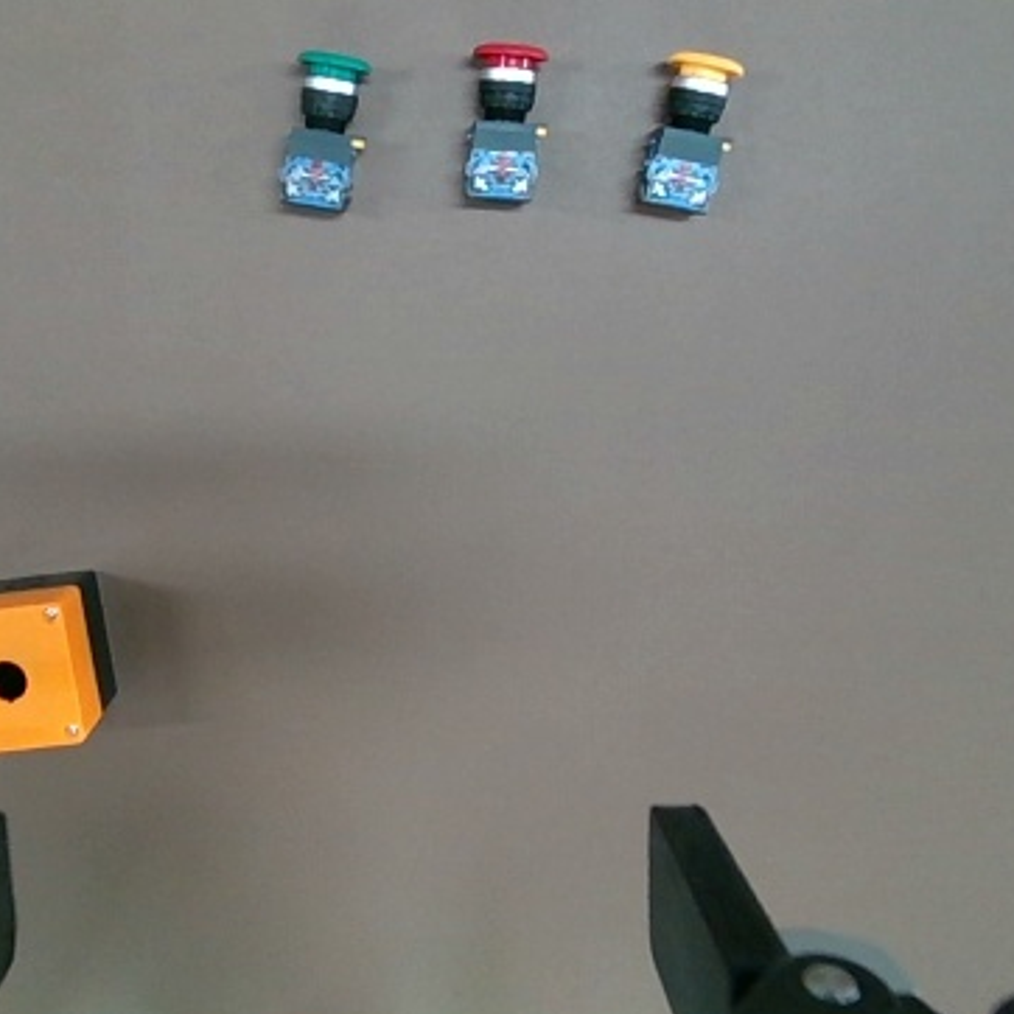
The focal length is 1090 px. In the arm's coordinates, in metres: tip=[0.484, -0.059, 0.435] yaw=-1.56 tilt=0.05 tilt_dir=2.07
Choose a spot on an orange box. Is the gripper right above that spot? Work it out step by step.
Orange box: at (23, 668)
Where the gripper would land: (410, 428)
Error right in the image ≈ -0.200 m
Error up in the image ≈ -0.115 m
Image right, in the arm's axes = (cos(yaw), sin(yaw)) = (cos(-1.56), sin(-1.56)) = (0.011, -1.000)
Image up, in the arm's axes = (-sin(yaw), cos(yaw)) = (1.000, 0.011)
Move = error right × image right + error up × image up = -0.200 × (0.011, -1.000) + (-0.115) × (1.000, 0.011) = (-0.117, 0.199) m
New position = tip + move = (0.484, -0.059) + (-0.117, 0.199) = (0.367, 0.140) m
Length of the move = √((-0.117)² + 0.199²) = 0.231 m
Lined up (within 0.02 m)? 0.231 ≥ 0.02, so no
